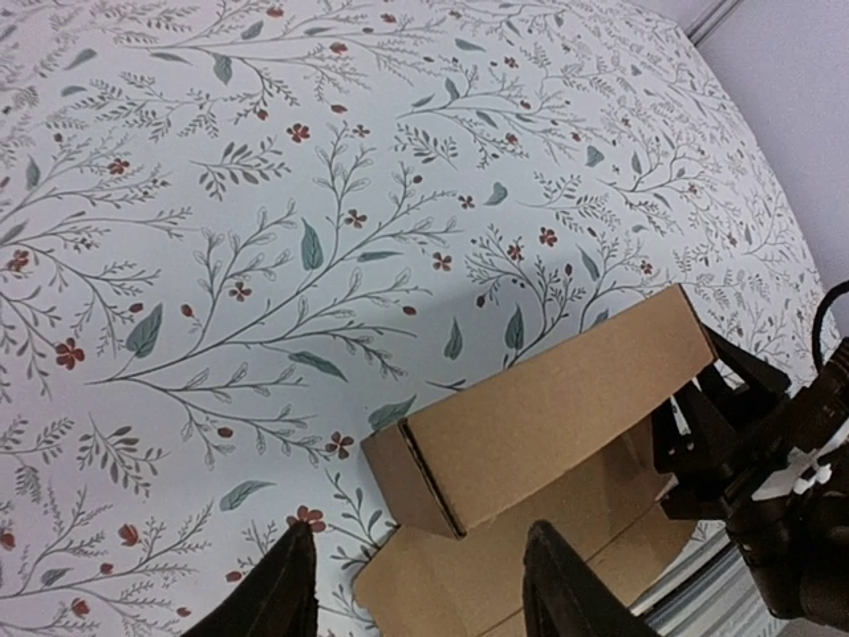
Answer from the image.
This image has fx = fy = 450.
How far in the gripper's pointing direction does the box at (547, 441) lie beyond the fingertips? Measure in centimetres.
7 centimetres in the pointing direction.
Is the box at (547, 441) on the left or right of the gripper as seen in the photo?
My answer: right.
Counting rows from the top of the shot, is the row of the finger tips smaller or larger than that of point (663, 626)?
The row number is smaller for the finger tips.
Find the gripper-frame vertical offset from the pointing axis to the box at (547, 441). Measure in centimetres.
It's 3 centimetres down in the gripper's frame.
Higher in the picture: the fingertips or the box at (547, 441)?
In the picture, the box at (547, 441) appears higher than the fingertips.
